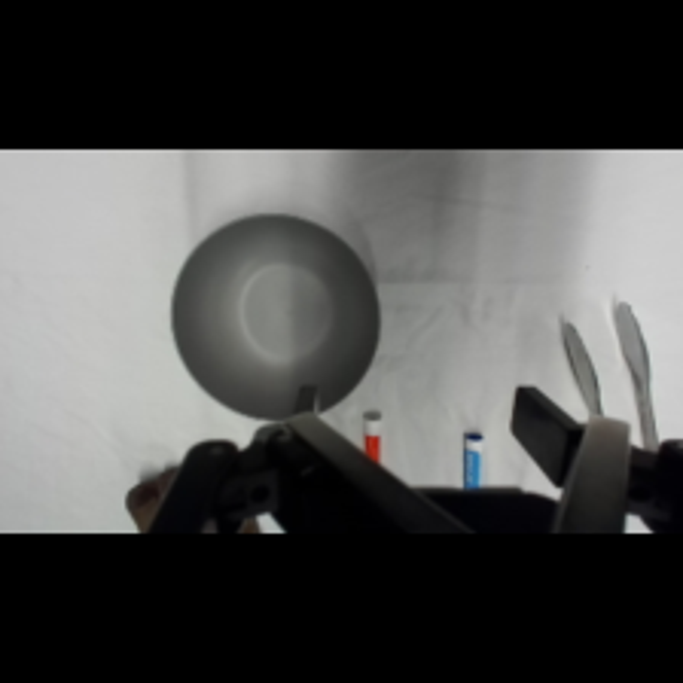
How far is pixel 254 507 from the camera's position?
0.102 metres

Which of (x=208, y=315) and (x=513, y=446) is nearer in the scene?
(x=208, y=315)

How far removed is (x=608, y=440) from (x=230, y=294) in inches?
12.43

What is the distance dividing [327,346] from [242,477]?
0.265 m

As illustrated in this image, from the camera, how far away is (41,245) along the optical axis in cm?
35.5

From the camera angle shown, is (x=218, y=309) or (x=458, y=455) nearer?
(x=218, y=309)

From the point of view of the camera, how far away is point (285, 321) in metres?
0.360

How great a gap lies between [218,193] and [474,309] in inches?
10.43

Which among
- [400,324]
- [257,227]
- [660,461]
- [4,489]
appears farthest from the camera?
[4,489]

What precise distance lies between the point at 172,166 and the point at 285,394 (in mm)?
234

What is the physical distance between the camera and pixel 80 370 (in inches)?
15.01

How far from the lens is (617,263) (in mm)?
345

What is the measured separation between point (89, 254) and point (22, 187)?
0.082 metres

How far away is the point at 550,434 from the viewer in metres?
0.124

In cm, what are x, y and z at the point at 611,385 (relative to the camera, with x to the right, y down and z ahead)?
(26.8, 4.0, 36.8)

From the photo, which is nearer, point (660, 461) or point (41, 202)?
point (660, 461)

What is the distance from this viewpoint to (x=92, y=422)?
0.393 metres

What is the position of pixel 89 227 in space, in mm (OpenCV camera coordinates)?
(-240, -113, 350)

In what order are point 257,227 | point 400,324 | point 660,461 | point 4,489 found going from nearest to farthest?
1. point 660,461
2. point 257,227
3. point 400,324
4. point 4,489

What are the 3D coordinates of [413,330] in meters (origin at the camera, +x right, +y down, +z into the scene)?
(0.069, -0.015, 0.362)

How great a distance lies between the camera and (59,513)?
0.418m

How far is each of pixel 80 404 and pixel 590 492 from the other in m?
0.453

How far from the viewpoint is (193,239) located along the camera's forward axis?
0.350 metres
